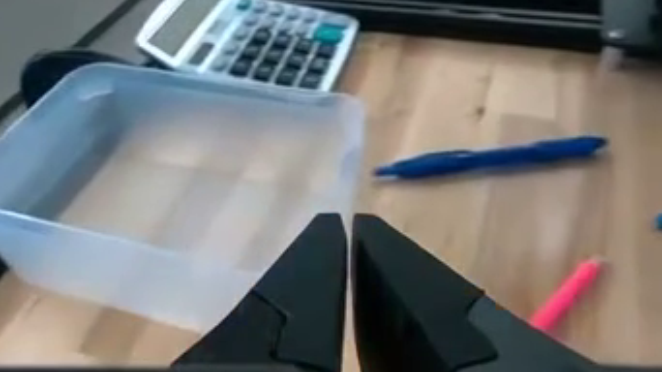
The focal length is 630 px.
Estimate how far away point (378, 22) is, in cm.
50.1
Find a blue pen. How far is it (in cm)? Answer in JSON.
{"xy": [434, 163], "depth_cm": 36.5}
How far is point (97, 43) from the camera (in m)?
2.331
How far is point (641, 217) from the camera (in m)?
0.325
